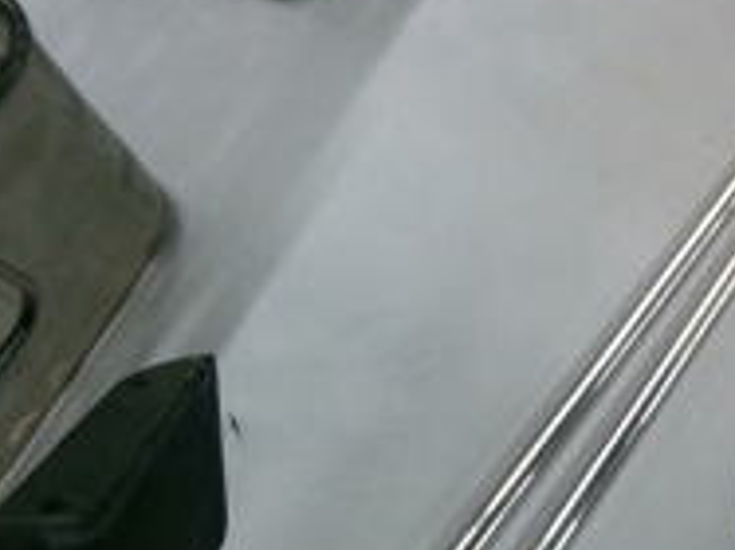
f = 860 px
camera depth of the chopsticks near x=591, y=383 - 181 mm.
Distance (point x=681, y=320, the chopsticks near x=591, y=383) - 24 mm.
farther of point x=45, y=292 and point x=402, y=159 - Point x=402, y=159.
